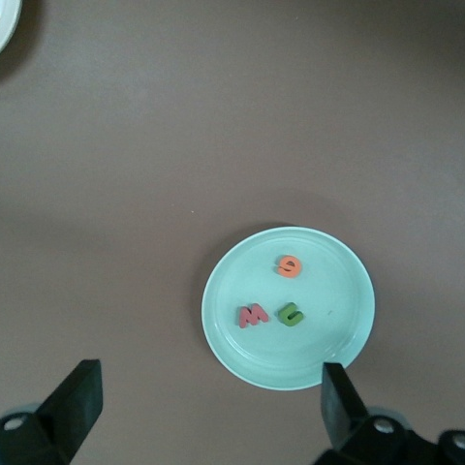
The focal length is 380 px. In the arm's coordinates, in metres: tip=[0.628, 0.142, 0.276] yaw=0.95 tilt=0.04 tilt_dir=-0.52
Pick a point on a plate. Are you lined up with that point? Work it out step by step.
Plate: at (277, 356)
Going straight down, the gripper lands at: (227, 247)
Gap right in the image ≈ 0.060 m
Gap up in the image ≈ -0.137 m
Image right, in the arm's axes = (cos(yaw), sin(yaw)) = (cos(0.95), sin(0.95)) = (0.582, 0.813)
Image up, in the arm's axes = (-sin(yaw), cos(yaw)) = (-0.813, 0.582)
Move = gap right * image right + gap up * image up = 0.060 * (0.582, 0.813) + (-0.137) * (-0.813, 0.582) = (0.146, -0.031) m
Target = tip + move = (0.628, 0.142) + (0.146, -0.031) = (0.774, 0.111) m
Distance to move = sqrt(0.146^2 + (-0.031)^2) = 0.149 m
Lined up (within 0.02 m)? 0.149 >= 0.02, so no
